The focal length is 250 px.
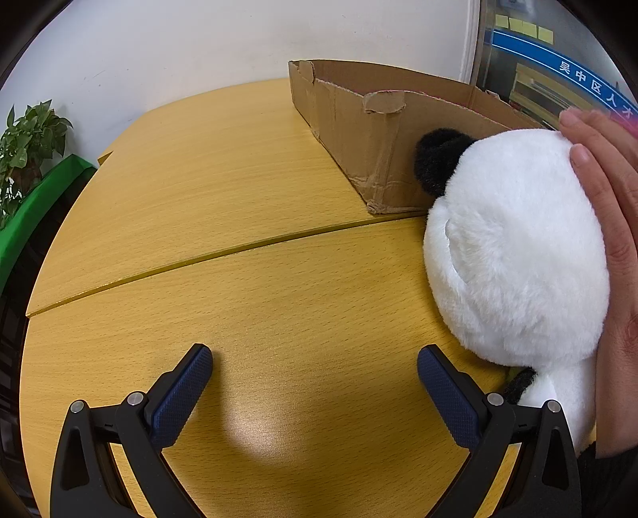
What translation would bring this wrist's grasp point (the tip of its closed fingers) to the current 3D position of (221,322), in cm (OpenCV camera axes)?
(-5.4, -0.7, 0.1)

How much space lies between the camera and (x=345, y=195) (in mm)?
201

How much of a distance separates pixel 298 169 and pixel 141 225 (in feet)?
0.532

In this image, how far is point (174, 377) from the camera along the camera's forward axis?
7.5cm

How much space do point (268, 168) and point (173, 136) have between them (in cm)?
25.5

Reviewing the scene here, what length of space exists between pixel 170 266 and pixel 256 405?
0.115 metres

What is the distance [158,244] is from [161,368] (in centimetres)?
10.5

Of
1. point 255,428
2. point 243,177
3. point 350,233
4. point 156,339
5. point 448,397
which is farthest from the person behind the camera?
point 243,177

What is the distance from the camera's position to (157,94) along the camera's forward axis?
0.534 metres

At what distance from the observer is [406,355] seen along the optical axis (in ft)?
0.399

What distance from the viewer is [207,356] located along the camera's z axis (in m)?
0.104

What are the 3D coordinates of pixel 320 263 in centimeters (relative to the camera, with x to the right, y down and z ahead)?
(0.3, -0.8, 15.8)

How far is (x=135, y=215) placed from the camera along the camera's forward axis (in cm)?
19.4

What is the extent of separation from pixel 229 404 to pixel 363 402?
0.217 ft

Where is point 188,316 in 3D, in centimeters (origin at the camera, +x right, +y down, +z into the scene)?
(-7.7, 2.5, 13.3)

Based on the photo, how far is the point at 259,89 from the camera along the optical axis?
0.517 metres

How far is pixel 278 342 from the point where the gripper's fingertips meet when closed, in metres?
0.020

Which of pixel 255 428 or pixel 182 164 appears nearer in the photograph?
pixel 255 428

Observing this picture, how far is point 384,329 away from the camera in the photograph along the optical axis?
13.1 centimetres

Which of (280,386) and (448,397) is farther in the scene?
(280,386)

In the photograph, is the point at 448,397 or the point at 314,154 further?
the point at 314,154

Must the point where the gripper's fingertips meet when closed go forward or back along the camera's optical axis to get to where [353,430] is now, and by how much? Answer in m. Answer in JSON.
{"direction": "back", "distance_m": 0.032}

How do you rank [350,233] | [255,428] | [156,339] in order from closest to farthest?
[255,428] → [156,339] → [350,233]

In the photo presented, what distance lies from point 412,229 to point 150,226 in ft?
0.736

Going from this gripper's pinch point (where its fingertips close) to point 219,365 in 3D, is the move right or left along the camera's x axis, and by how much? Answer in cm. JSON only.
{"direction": "left", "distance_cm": 5.0}

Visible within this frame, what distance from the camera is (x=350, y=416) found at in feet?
0.336

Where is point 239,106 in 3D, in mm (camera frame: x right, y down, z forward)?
(-158, -346, 399)
